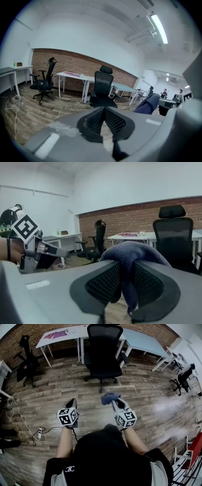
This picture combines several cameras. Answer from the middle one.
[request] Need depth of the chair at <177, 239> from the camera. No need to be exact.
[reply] 0.7 m.
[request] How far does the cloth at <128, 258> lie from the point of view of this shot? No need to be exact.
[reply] 0.1 m.
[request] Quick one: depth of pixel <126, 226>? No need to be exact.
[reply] 1.9 m.
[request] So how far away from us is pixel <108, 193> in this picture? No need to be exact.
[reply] 1.9 m.
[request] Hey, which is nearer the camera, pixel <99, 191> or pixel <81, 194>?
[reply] Pixel <99, 191>.
